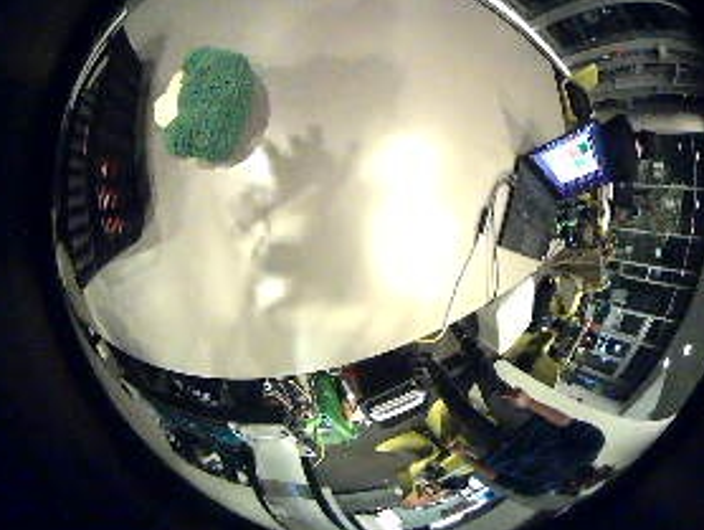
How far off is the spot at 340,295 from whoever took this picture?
32.1 cm from the camera.

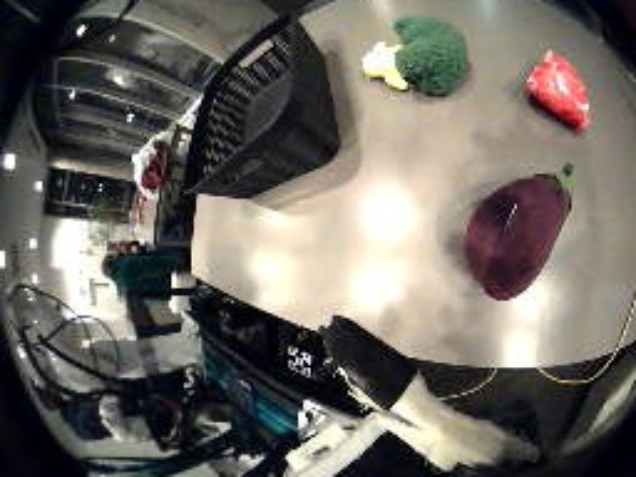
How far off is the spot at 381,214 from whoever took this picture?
24.4 cm from the camera.

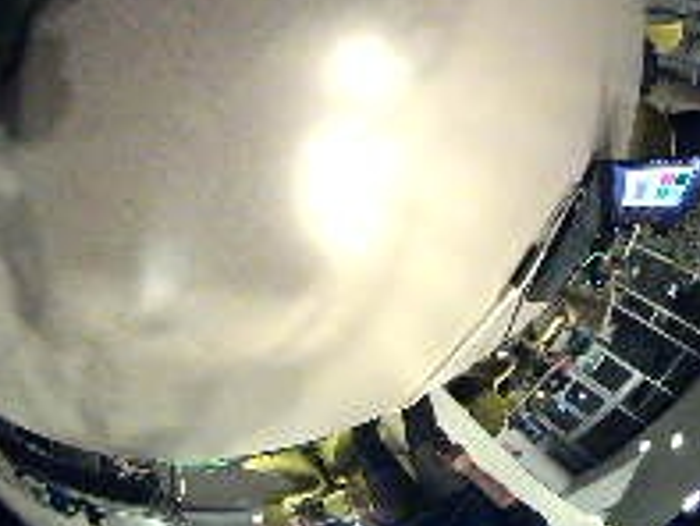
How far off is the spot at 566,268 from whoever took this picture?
47.6 cm from the camera.

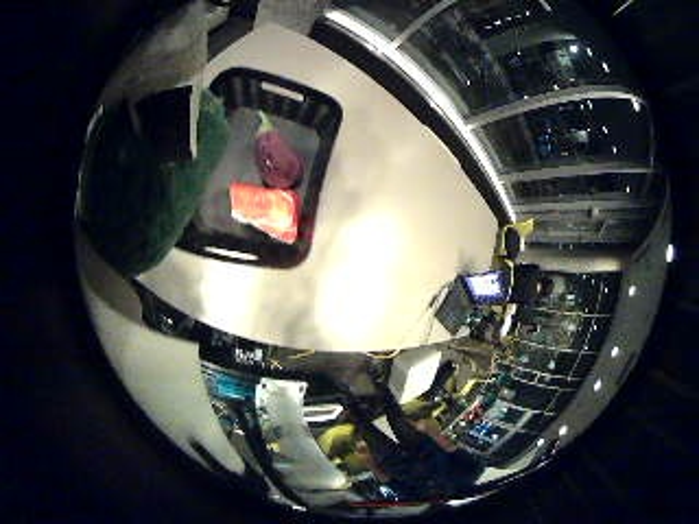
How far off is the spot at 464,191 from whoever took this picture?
82.2 cm from the camera.

